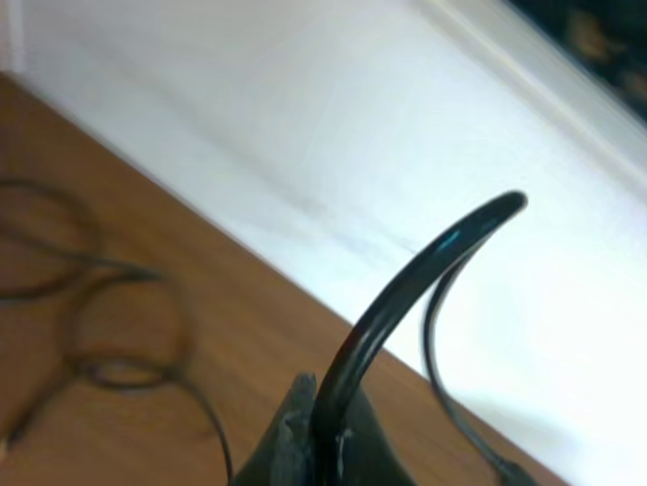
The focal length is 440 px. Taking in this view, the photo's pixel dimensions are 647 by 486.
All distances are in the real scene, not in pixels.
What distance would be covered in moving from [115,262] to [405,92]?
0.353m

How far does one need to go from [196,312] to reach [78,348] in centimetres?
12.0

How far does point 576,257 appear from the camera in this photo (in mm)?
407

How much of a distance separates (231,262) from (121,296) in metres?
0.134

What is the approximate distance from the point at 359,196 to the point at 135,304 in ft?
0.872

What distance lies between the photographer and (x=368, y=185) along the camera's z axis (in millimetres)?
454

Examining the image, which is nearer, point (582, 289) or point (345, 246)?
point (582, 289)

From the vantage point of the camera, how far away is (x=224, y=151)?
50.9cm

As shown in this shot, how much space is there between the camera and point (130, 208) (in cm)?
52.6

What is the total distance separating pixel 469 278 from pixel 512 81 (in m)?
0.218

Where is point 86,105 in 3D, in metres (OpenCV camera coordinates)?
(-0.297, -0.172, 0.554)

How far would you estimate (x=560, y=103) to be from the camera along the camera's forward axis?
32.8cm

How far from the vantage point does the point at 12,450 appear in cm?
36.5

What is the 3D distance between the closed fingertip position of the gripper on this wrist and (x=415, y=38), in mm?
329

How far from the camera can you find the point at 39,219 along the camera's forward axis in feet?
1.544

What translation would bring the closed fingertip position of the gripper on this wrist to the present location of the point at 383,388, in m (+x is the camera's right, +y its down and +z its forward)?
(0.076, 0.153, 0.468)

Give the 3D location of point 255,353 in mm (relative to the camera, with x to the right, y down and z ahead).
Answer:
(-78, 127, 507)

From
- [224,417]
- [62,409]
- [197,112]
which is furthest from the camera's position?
[197,112]

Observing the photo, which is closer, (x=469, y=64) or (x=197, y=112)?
(x=469, y=64)

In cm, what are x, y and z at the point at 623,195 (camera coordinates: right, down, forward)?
(24.9, -4.0, 35.4)

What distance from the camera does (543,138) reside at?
0.353 m

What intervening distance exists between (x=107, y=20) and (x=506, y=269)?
49.1 centimetres

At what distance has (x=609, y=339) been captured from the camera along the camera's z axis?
0.449 meters

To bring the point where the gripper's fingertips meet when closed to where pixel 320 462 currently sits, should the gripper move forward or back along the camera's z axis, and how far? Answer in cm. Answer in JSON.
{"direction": "back", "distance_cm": 2.9}

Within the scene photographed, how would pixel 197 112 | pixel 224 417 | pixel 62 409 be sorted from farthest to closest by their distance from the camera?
pixel 197 112 > pixel 224 417 > pixel 62 409

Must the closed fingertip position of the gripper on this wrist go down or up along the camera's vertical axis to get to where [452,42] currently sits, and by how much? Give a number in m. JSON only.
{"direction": "up", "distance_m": 0.190}

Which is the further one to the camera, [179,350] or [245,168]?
[245,168]
